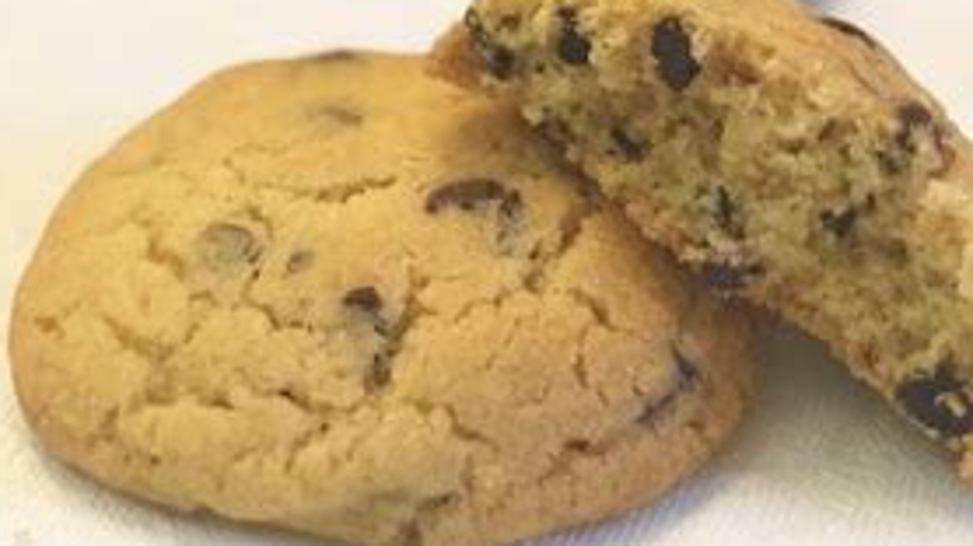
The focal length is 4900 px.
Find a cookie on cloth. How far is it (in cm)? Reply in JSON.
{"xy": [369, 320], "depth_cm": 44.9}
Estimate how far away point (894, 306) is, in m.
0.451
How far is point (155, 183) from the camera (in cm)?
47.0
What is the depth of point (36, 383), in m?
0.458
